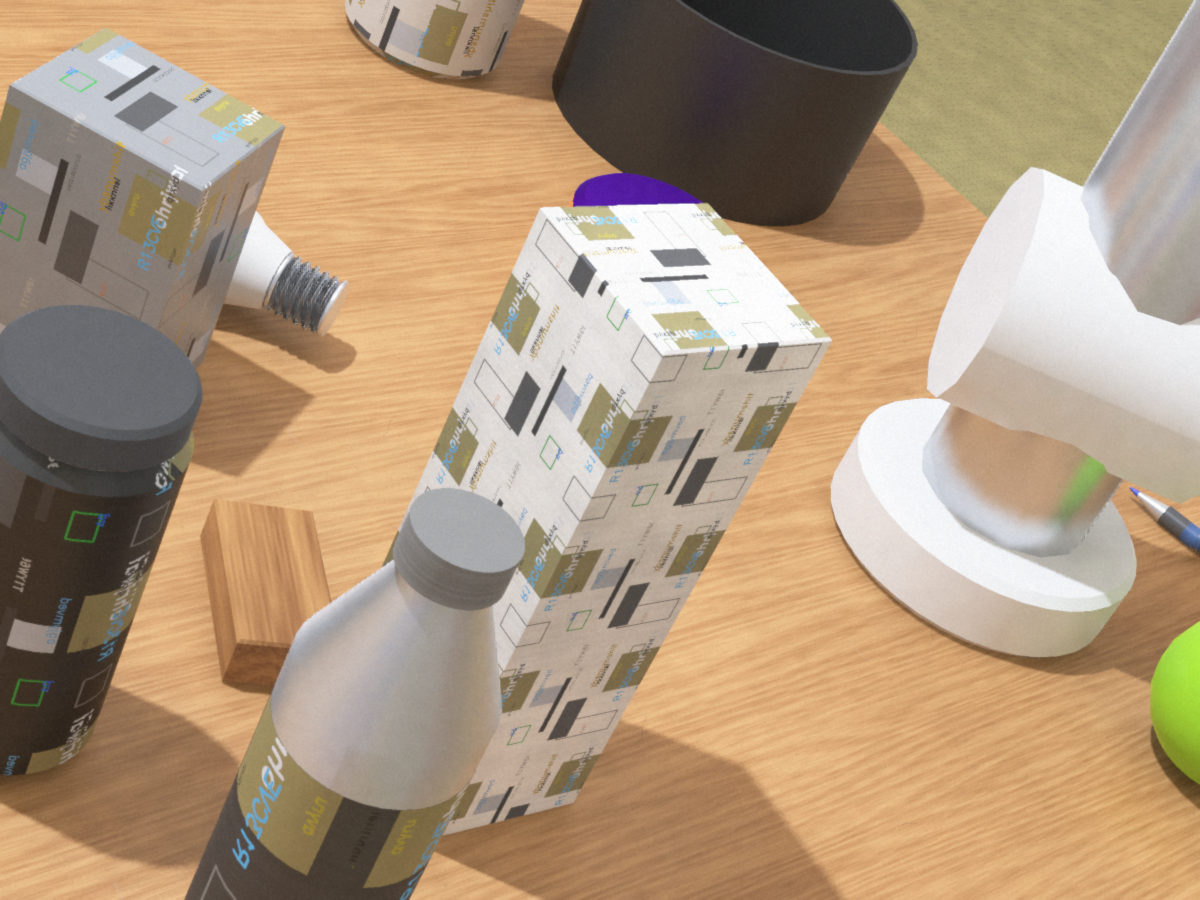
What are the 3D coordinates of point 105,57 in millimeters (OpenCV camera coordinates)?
(-175, -139, 759)

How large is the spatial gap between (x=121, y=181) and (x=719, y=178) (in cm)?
41.5

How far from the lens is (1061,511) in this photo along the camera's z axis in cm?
87.7

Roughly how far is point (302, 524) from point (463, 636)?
0.233m

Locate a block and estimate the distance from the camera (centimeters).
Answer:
(260, 584), 72.0 centimeters

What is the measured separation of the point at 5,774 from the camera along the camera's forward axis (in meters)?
0.636

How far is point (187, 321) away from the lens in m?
0.784

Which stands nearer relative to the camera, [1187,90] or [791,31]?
[1187,90]

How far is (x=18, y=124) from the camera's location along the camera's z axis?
73.0cm

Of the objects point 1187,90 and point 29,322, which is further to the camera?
point 1187,90

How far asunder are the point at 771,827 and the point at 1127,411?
21.9 centimetres

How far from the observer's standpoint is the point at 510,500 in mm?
631

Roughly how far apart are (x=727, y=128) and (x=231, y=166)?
0.377 meters

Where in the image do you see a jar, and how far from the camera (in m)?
(80, 511), 0.575 m

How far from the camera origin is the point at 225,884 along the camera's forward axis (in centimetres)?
57.8

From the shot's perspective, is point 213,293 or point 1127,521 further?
point 1127,521

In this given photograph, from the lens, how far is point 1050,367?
826 millimetres

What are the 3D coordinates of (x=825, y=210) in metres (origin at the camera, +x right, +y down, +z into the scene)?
(0.120, -0.127, 1.138)

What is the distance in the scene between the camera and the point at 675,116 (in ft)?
3.480
